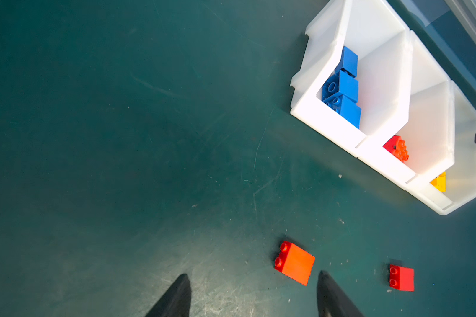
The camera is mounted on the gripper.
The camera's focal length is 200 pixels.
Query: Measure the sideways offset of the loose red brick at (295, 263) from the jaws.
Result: Right: 1.9 inches
